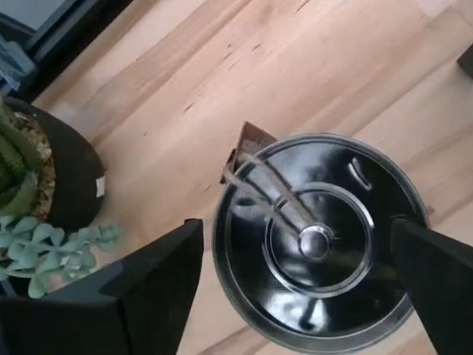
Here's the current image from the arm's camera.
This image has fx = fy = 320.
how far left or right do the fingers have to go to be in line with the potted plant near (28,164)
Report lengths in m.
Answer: Around 0.133 m to the left.
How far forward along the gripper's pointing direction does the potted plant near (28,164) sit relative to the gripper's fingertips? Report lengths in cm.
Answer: Looks like 5.4 cm.
